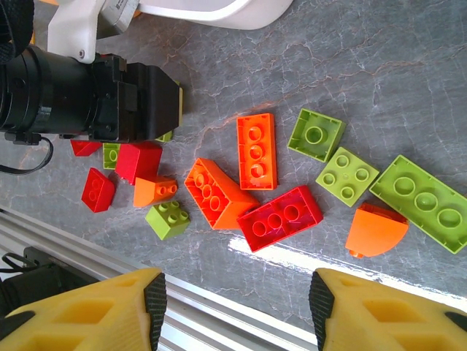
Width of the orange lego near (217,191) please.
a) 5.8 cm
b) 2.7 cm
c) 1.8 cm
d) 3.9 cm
d
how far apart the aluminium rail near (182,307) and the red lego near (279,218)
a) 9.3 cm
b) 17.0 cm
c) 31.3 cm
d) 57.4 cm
b
